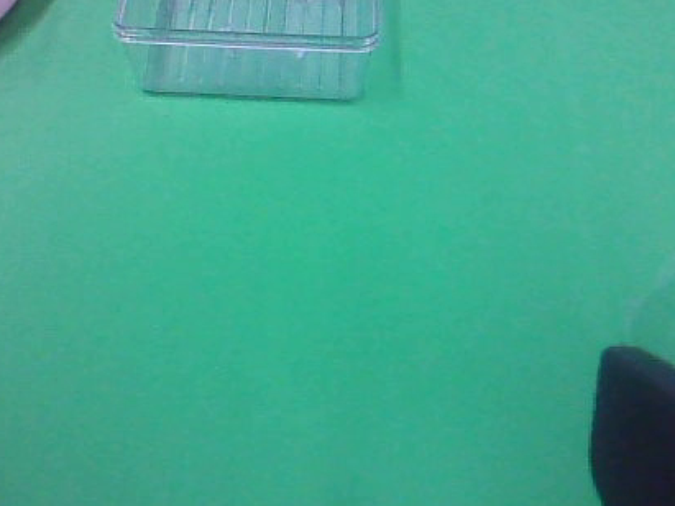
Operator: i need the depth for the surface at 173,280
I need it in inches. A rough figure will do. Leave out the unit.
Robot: 15
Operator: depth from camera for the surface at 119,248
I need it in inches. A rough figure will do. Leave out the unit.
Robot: 15
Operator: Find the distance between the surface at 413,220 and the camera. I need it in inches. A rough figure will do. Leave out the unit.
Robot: 16
